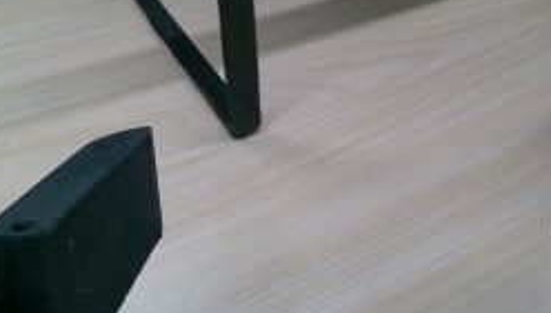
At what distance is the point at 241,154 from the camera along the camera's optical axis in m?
0.166

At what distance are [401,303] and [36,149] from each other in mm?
134

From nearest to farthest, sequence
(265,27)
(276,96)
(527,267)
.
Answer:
(527,267) → (276,96) → (265,27)

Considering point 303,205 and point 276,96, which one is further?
point 276,96

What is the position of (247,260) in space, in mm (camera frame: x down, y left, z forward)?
(28, 7, 133)

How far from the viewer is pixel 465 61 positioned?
0.200 metres

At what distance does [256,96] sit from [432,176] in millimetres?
63

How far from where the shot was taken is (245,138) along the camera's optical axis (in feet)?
0.564

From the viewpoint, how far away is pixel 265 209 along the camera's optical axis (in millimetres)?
146

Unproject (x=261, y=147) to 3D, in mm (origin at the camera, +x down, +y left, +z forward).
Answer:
(-3, 5, 168)

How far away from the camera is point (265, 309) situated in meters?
0.121

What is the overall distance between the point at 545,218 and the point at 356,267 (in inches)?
2.30

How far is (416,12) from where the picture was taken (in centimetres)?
23.6

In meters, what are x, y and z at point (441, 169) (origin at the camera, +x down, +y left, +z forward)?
(0.004, -0.054, 0.153)

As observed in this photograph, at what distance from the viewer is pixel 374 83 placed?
0.193 m

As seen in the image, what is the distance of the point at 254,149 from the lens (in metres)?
0.167

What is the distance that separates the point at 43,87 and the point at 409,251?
0.163 metres

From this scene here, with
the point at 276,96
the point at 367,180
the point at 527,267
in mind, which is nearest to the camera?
the point at 527,267

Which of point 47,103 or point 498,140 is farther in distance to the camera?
point 47,103

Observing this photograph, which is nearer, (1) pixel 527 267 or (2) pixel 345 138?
(1) pixel 527 267

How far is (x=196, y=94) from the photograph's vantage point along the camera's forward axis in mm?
196

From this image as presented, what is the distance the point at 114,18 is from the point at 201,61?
0.075 metres

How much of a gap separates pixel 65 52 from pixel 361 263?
0.577 ft
